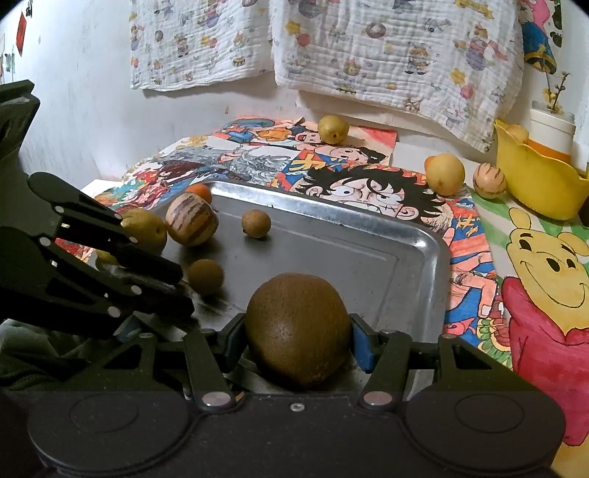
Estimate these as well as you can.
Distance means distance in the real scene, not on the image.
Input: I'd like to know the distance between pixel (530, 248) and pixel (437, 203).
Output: approx. 13.9 cm
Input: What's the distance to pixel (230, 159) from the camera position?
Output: approx. 42.0 cm
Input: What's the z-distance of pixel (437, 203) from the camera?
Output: approx. 31.7 cm
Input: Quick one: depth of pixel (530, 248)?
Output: approx. 24.6 cm
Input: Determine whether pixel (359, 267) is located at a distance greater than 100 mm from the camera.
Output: yep
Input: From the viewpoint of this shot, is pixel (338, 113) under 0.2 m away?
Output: nope
